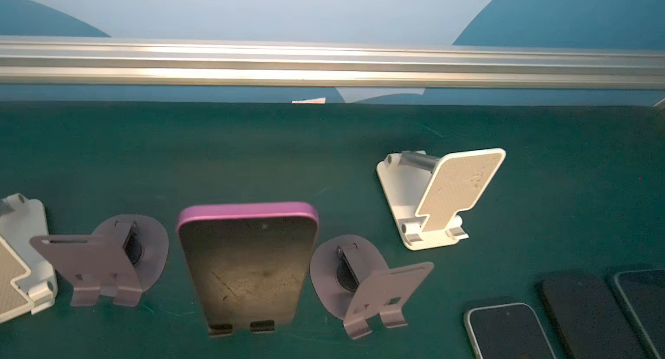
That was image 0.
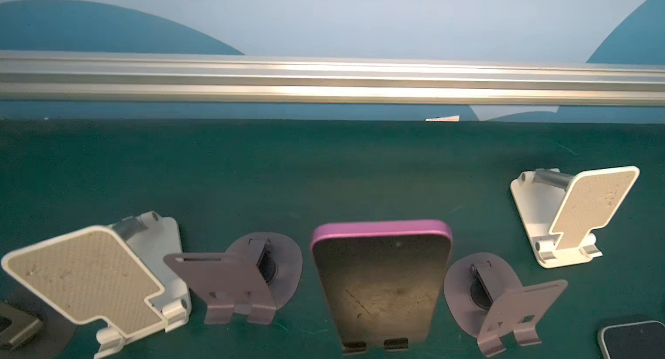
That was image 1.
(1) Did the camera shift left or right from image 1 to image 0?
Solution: right
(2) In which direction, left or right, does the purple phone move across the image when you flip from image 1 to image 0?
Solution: left
